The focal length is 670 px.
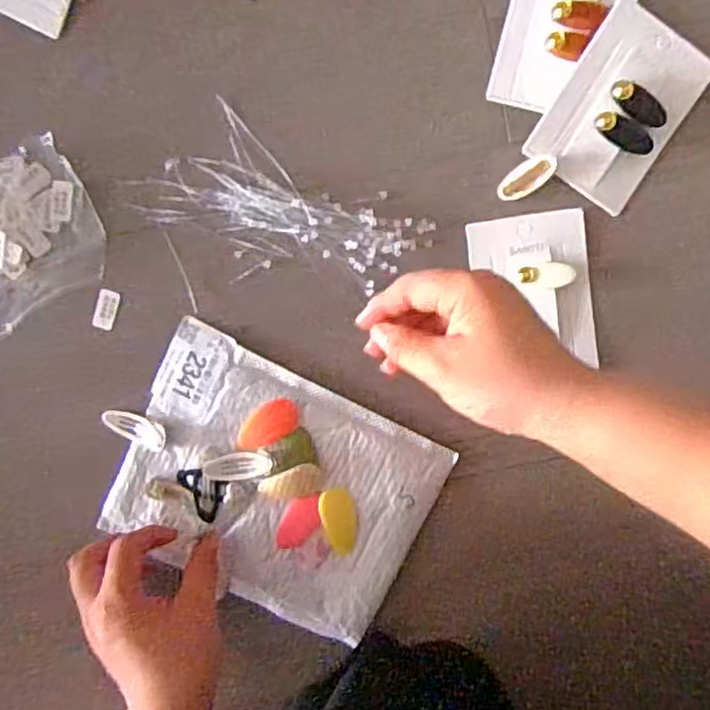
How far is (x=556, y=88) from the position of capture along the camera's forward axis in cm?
41.4

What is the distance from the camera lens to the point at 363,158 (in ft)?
1.422

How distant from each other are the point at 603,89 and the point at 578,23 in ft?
0.142

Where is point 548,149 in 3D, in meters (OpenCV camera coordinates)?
(0.119, -0.125, 0.415)

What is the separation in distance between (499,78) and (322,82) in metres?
0.111

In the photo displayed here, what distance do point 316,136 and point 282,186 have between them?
38 millimetres

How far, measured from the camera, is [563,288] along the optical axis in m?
0.426

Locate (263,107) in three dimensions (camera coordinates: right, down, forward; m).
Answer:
(-0.057, -0.156, 0.442)

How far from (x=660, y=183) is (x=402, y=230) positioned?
166mm

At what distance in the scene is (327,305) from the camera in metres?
0.440

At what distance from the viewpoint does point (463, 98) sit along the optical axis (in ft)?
1.405

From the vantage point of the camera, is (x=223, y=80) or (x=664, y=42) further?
(x=223, y=80)

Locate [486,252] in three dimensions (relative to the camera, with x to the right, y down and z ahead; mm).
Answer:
(84, -65, 430)

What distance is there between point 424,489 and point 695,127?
0.939ft

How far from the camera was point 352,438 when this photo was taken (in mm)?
440

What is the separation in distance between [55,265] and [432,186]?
25.0cm

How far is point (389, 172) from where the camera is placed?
0.432 meters

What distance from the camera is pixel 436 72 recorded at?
0.429 metres

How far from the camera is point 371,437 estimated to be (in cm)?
43.9
